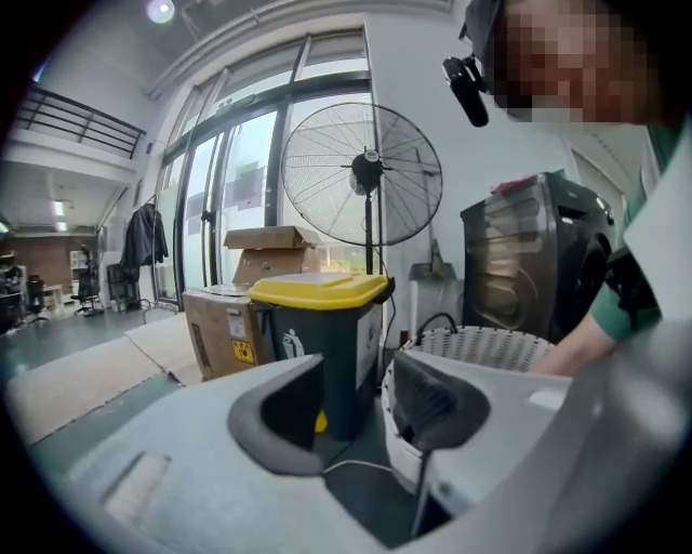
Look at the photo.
Question: Work out how far the basket at <476, 351> is from the camera's viewpoint.
Answer: 0.368 metres

Question: Let me know the depth of the large pedestal fan at <362, 173>.
Answer: 0.678 metres

Question: I wonder if the spot at <308, 324> is further away from the camera than the spot at <248, 190>. Write 1 for yes and 0 for no.
Answer: 0

Question: What distance separates the spot at <446, 200> from the camera?
Answer: 0.919 metres

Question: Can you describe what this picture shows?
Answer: A gripper's wide-angle camera looks across an indoor space with a large fan, a lidded bin, cardboard boxes, a basket and a dark front-loading machine, while a person with a blurred face reaches in from the right.

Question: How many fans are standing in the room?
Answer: There is one fan.

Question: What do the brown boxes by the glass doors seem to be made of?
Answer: Cardboard

